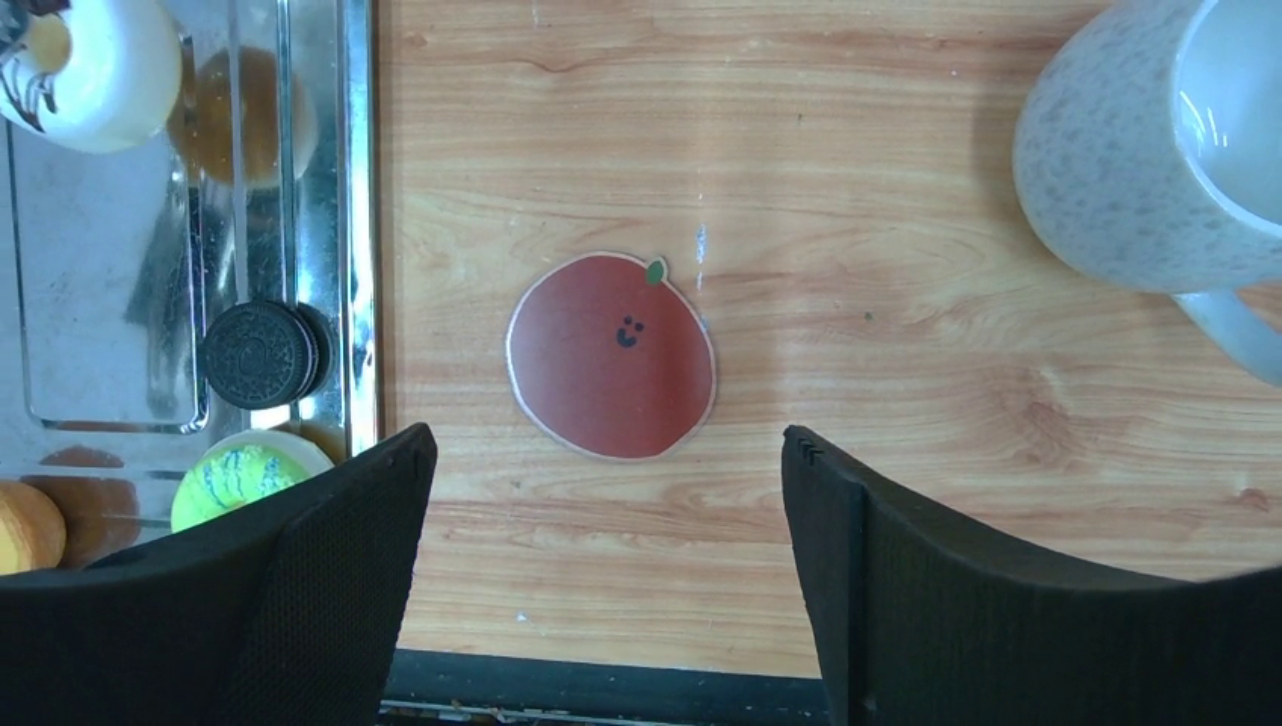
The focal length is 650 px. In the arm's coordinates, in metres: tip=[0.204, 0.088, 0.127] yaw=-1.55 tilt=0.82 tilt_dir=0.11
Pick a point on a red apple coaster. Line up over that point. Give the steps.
Red apple coaster: pixel (611, 362)
Spot straight below the gripper: (650, 393)
Offset right in the image ~ -0.016 m
Offset up in the image ~ 0.012 m
Image right, in the arm's axes = (cos(yaw), sin(yaw)) = (cos(-1.55), sin(-1.55)) = (0.021, -1.000)
Image up, in the arm's axes = (-sin(yaw), cos(yaw)) = (1.000, 0.021)
Move = offset right * image right + offset up * image up = -0.016 * (0.021, -1.000) + 0.012 * (1.000, 0.021) = (0.012, 0.016) m
New position = tip + move = (0.204, 0.088) + (0.012, 0.016) = (0.216, 0.104) m
Distance to move = sqrt(0.012**2 + 0.016**2) = 0.02000 m
Lined up already (within 0.02 m)? 0.02000 >= 0.02, so no
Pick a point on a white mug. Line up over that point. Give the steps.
White mug: pixel (1151, 120)
Spot straight below the gripper: (650, 393)
Offset right in the image ~ 0.137 m
Offset up in the image ~ 0.080 m
Image right, in the arm's axes = (cos(yaw), sin(yaw)) = (cos(-1.55), sin(-1.55)) = (0.021, -1.000)
Image up, in the arm's axes = (-sin(yaw), cos(yaw)) = (1.000, 0.021)
Move = offset right * image right + offset up * image up = 0.137 * (0.021, -1.000) + 0.080 * (1.000, 0.021) = (0.083, -0.135) m
New position = tip + move = (0.204, 0.088) + (0.083, -0.135) = (0.287, -0.047) m
Distance to move = sqrt(0.083**2 + (-0.135)**2) = 0.158 m
Lined up already (within 0.02 m)? 0.158 >= 0.02, so no
